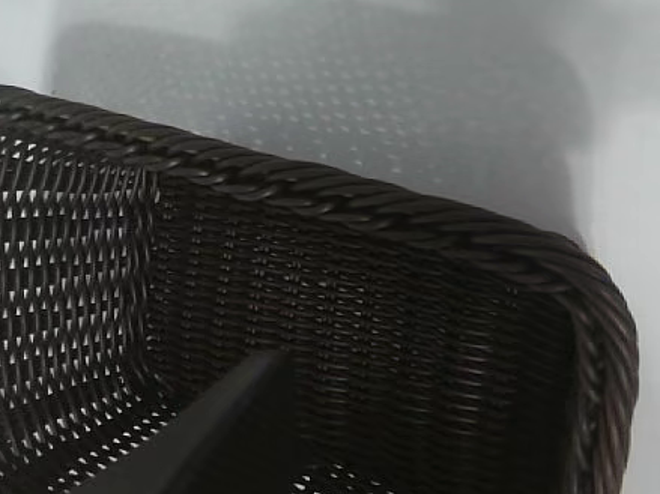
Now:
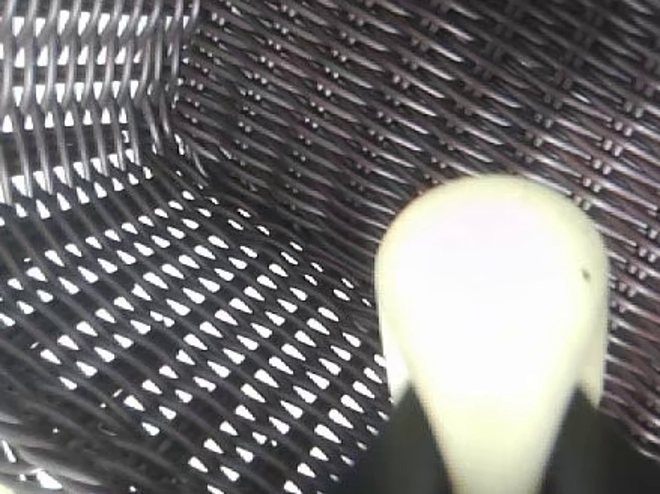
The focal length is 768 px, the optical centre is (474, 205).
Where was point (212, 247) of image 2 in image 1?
hidden
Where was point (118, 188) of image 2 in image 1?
[119, 412]
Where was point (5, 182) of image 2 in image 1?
[51, 423]
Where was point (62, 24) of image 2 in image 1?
[68, 327]
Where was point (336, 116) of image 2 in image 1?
[229, 336]
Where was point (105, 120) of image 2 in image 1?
[107, 373]
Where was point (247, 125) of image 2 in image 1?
[186, 354]
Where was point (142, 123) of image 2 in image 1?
[129, 369]
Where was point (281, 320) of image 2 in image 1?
hidden
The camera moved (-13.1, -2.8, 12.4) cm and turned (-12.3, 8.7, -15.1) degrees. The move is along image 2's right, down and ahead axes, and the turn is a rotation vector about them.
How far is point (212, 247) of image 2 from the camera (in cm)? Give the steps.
Match in image 1: hidden, so can't triangulate
Estimated depth ≈ 22.5 cm
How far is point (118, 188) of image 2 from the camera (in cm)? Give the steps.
Match in image 1: (119, 412)
Lens distortion: small
With the camera's turn undone = (119, 412) rotated by (12.3, -8.7, 15.1) degrees = (-47, 134)
Parallax in x = -47 - 118 = -165 px
Pixels from centre = -47 - 474 = -521 px
Depth = (focal length × move right - pixels from centre × move ahead) / parallax = (768 × (-13.1) - (-521) × 12.4) / (-165) = (-10060.8 - (-6460.4)) / (-165) = -3600.4 / (-165) = 21.8 cm
